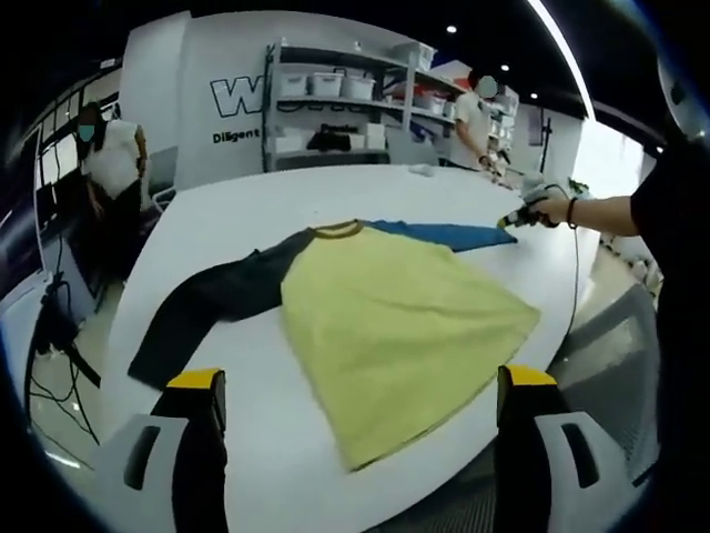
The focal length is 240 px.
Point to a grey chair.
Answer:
[610,355]

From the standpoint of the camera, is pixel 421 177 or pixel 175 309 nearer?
pixel 175 309

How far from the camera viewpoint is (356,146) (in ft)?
7.430

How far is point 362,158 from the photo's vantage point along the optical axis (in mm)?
2717

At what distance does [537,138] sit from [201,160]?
3404mm

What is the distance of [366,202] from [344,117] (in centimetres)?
249.8

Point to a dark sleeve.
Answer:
(205, 305)

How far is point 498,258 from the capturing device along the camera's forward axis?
18.56 inches

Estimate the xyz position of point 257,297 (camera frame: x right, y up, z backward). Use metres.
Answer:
(-0.146, -0.043, -0.314)

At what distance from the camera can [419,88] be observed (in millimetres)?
2694

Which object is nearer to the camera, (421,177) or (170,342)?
(170,342)

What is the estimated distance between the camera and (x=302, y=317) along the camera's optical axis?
11.37 inches

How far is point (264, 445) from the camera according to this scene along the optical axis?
156mm

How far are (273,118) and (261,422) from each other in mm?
2136

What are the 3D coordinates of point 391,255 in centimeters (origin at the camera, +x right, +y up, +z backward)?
(5.7, 2.0, -43.2)

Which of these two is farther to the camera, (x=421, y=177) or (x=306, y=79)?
(x=306, y=79)

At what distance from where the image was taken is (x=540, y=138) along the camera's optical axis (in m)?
1.449

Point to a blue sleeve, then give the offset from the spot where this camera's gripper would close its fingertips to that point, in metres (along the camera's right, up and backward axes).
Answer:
[444, 233], offset (0.201, 0.129, -0.403)

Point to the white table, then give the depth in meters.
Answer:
(277, 194), 0.711 meters

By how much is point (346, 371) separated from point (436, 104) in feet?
10.838

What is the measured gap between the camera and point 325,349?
25.4 centimetres
